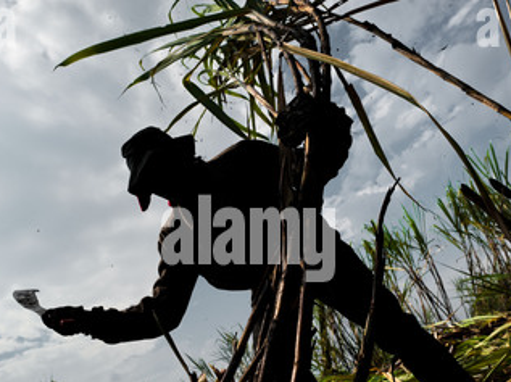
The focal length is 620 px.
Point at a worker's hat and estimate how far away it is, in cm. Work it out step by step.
Position in the image: (153, 158)
Edge pixels: (128, 191), (189, 134)
Apparent size = √((189 - 128)² + (191 - 134)²) = 83 px
True size ≈ 27.4 cm
Depth = focal length × true size / apparent size = 620 × 27.4 / 83 = 204.7 cm
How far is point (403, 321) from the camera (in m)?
2.153
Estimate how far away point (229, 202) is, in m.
2.202
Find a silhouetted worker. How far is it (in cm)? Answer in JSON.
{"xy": [247, 192], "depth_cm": 222.8}
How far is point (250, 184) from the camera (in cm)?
223.2
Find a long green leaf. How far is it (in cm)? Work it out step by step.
Position in the image: (150, 36)
Edge pixels: (55, 66), (250, 10)
Apparent size = √((250 - 55)² + (66 - 10)²) = 203 px
True size ≈ 61.6 cm
Depth = focal length × true size / apparent size = 620 × 61.6 / 203 = 188.1 cm
